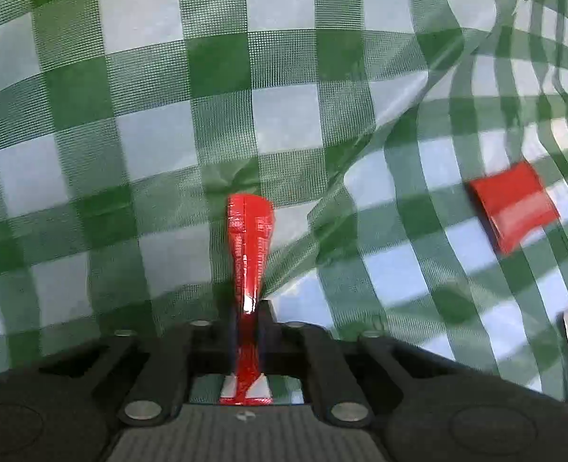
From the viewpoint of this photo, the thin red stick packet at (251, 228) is 144 millimetres away.
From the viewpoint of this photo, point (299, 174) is 169 millimetres away.
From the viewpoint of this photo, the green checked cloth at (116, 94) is 123 millimetres away.
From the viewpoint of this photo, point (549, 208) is 214 millimetres away.
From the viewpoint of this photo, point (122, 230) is 144 millimetres away.
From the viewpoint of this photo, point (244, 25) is 131 millimetres away.
